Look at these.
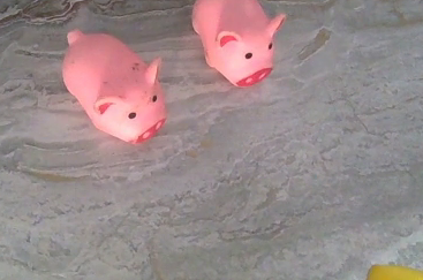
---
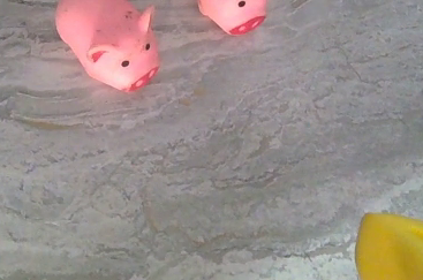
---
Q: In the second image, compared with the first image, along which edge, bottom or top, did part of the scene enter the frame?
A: bottom
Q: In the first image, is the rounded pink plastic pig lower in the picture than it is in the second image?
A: yes
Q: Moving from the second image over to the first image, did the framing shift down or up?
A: up
